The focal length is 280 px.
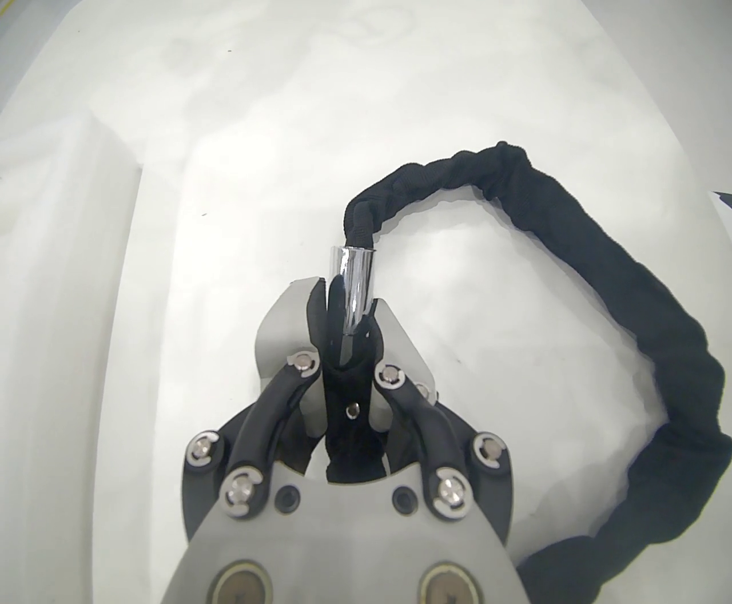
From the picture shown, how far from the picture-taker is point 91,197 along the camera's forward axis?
149 mm

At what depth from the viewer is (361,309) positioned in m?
0.121

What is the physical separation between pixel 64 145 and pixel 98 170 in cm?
2.2

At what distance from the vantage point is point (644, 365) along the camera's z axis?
0.417ft

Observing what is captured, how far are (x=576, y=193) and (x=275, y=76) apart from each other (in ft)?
0.768

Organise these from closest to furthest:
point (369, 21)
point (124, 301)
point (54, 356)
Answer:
point (54, 356) < point (124, 301) < point (369, 21)

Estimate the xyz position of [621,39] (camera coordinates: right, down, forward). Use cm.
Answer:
(24.6, -24.2, 20.9)

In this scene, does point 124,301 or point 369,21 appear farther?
point 369,21

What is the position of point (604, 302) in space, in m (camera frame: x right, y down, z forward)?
(0.134, -0.002, 0.138)

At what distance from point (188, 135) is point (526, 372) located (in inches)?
10.57

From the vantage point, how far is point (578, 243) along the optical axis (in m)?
0.136

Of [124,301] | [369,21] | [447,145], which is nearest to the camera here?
[124,301]

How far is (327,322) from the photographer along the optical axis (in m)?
0.120

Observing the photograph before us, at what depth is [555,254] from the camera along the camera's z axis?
14.8 cm

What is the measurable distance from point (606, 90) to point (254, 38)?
0.970 ft

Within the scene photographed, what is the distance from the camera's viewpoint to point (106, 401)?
0.139 meters

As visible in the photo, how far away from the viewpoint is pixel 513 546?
0.107 m

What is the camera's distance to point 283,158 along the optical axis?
0.182m

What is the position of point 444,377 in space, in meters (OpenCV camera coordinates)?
(0.045, 0.034, 0.132)

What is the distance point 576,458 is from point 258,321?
16.5 cm

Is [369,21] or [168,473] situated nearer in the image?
[168,473]

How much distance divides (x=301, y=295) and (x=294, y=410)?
0.045 metres

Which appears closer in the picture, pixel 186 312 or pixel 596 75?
pixel 186 312
